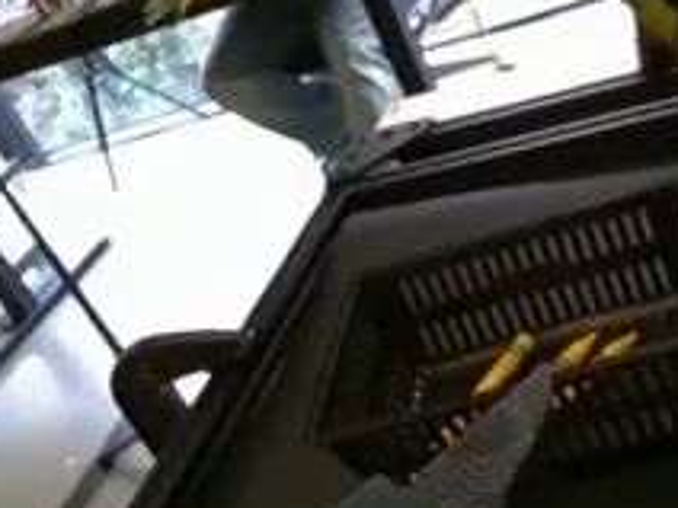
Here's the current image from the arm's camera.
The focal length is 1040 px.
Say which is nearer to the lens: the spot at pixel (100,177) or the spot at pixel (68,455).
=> Of the spot at pixel (100,177) and the spot at pixel (68,455), the camera is closer to the spot at pixel (68,455).
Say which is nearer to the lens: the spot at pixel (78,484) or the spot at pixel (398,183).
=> Of the spot at pixel (78,484) and the spot at pixel (398,183), the camera is closer to the spot at pixel (398,183).
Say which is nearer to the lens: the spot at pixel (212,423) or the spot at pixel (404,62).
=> Of the spot at pixel (212,423) and the spot at pixel (404,62), the camera is closer to the spot at pixel (212,423).
